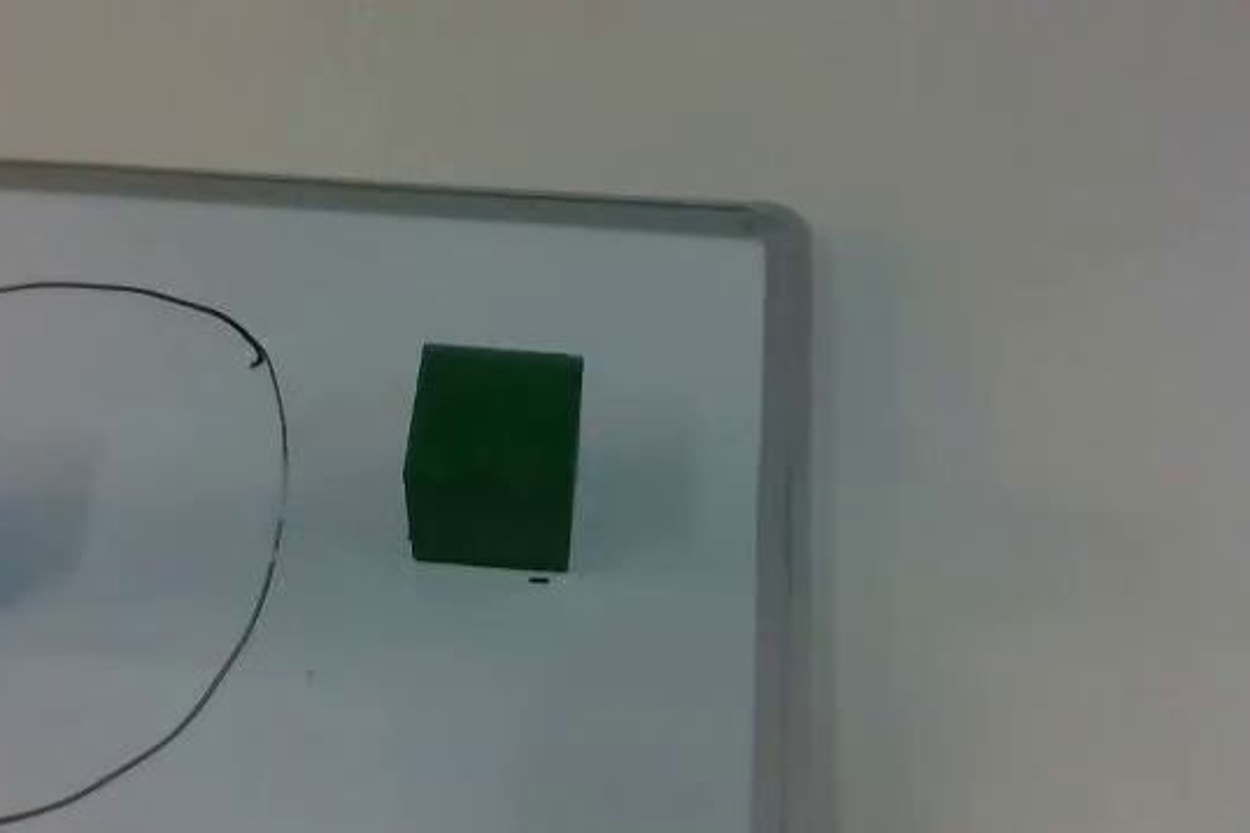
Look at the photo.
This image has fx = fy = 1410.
[request] Estimate depth: the dark green foam cube at pixel column 499, row 457. Tell me briefly.
[reply] I'd estimate 41.4 centimeters.
[request] Quick check: width of the dark green foam cube at pixel column 499, row 457? Tell me briefly.
[reply] Looks like 5.1 centimeters.
